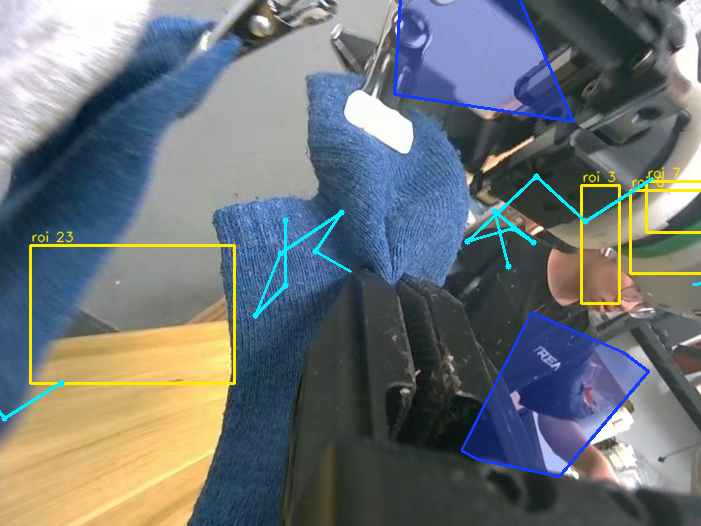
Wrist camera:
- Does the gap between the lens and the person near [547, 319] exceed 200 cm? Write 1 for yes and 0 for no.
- 0
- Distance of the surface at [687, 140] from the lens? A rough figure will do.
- 13 cm
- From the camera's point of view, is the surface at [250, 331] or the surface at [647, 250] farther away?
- the surface at [647, 250]
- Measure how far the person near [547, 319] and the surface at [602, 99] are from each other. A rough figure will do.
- 90 cm
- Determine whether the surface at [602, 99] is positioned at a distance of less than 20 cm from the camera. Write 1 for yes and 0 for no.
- 1
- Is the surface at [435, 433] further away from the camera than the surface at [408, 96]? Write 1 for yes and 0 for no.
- 0
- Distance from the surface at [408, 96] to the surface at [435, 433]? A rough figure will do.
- 10 cm
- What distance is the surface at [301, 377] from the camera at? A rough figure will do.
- 7 cm
